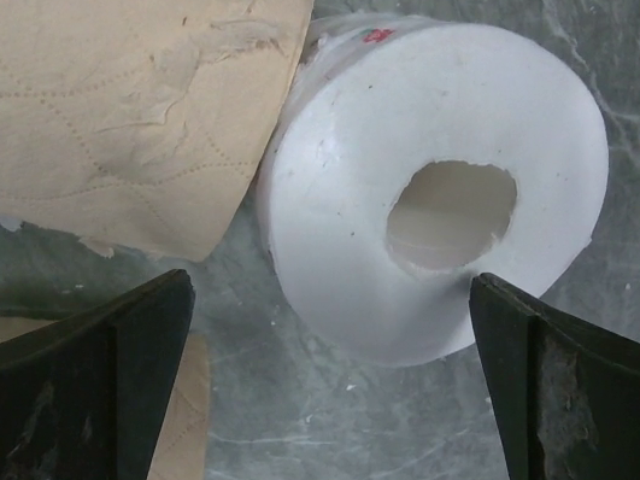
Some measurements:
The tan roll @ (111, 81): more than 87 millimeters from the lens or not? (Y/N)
Y
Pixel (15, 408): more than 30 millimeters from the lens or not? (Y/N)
Y
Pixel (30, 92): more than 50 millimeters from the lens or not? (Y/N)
Y
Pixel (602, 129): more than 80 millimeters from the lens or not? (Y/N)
Y
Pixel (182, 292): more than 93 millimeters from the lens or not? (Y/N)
Y
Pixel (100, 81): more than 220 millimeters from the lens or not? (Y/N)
N
